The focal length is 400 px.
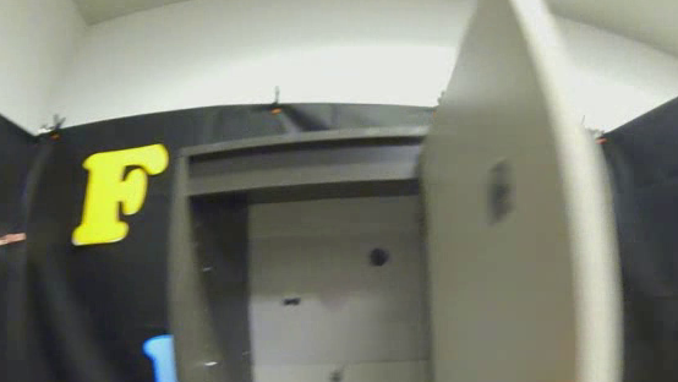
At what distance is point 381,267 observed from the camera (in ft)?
2.473

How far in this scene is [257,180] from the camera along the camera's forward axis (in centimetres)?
49.2

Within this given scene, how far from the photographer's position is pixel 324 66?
126.5cm

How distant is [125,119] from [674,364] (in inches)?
73.96

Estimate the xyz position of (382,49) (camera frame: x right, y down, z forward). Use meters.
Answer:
(0.124, -0.566, 1.306)

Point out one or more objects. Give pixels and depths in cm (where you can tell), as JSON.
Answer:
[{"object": "cabinet door", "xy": [521, 321]}, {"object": "shoe cabinet", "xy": [216, 321], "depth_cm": 56.5}]

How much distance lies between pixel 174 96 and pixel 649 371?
1778mm

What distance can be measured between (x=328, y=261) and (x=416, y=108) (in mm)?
623

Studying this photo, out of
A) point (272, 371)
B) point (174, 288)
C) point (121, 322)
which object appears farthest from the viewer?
point (121, 322)

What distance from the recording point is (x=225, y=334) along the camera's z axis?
23.17 inches

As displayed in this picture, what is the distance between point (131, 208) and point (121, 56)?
0.821m

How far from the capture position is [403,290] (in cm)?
73.2

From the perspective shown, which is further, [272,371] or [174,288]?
[272,371]

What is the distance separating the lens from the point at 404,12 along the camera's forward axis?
1.413 meters

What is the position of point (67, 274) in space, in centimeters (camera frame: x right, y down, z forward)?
(-80.4, 20.8, 96.0)

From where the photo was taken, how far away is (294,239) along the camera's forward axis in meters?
0.786

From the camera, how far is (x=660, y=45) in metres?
1.490

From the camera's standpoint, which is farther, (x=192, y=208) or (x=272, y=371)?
(x=272, y=371)
